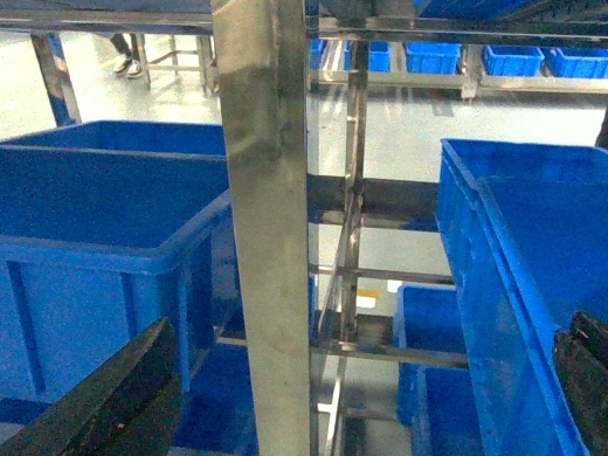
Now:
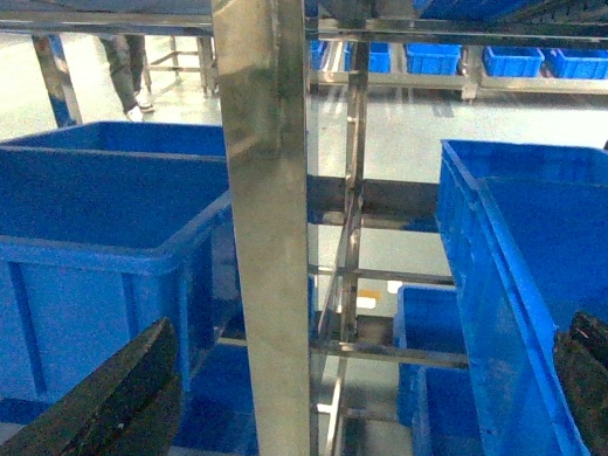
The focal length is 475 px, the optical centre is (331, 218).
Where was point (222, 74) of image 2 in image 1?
[222, 72]
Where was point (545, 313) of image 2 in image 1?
[546, 313]
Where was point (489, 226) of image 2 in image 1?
[489, 225]
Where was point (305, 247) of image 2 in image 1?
[305, 246]
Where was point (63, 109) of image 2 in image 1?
[62, 108]
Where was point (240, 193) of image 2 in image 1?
[239, 192]
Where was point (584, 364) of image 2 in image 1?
on the gripper
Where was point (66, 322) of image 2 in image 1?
[65, 321]
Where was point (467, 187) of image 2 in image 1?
[467, 186]
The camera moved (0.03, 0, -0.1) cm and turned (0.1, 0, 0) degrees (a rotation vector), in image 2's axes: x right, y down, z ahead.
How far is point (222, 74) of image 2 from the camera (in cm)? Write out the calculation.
In image 1: (222, 72)
Lens distortion: small
Corrected for the turn = (222, 72) rotated by (-0.1, 0, 0) degrees = (222, 73)
Shift in y = 73 − 74 = -1 px, too small to triangulate
Depth ≈ 19.3 cm
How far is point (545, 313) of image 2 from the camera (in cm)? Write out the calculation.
In image 1: (546, 313)
Lens distortion: small
Corrected for the turn = (546, 313) rotated by (-0.1, 0, 0) degrees = (546, 314)
Shift in x = 546 − 545 = 1 px, too small to triangulate
Depth ≈ 32.0 cm
